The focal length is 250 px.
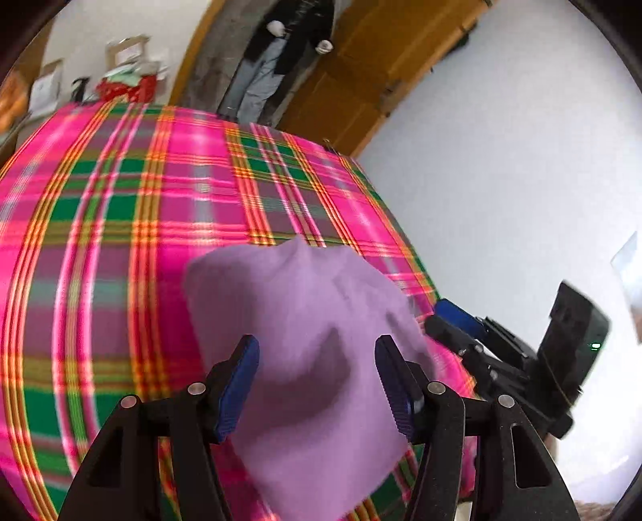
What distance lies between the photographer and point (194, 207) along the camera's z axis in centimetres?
24.6

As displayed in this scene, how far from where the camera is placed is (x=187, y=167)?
0.28m

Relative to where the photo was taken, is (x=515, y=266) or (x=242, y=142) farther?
(x=515, y=266)

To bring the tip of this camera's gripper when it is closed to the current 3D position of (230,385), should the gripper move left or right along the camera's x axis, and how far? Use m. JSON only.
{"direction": "left", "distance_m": 0.031}

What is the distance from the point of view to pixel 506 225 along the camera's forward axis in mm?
735

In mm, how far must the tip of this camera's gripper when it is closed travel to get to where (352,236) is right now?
271

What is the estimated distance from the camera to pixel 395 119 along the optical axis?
1.07m

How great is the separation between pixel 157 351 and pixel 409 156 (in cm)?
123.6

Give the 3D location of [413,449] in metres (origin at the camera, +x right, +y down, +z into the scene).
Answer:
(0.102, 0.189, 0.210)

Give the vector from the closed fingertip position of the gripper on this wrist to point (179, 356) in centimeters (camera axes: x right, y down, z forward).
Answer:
(-10.7, 2.6, 3.0)

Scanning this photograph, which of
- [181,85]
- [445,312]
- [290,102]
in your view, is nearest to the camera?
[445,312]

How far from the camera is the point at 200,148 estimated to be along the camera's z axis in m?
0.31

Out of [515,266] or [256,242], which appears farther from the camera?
[515,266]

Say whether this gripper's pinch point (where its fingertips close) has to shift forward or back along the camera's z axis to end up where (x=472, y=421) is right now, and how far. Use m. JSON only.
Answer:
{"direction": "back", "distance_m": 0.070}

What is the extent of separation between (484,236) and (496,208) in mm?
124

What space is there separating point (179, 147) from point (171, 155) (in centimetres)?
2.9

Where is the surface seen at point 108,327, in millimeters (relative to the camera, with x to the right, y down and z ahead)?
(-163, 39, 137)

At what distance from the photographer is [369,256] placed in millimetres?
371

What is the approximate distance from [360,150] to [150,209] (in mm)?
975

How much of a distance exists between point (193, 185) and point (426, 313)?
14.98 inches

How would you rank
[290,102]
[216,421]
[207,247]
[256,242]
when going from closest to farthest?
[216,421], [207,247], [256,242], [290,102]

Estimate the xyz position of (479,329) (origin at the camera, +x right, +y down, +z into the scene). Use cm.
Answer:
(15.1, 5.1, 19.8)

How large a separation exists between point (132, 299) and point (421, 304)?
0.38 metres

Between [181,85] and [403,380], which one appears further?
[181,85]

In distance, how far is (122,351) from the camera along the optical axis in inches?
5.33

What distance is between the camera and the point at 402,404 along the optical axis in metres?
0.07

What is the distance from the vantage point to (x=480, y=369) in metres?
0.14
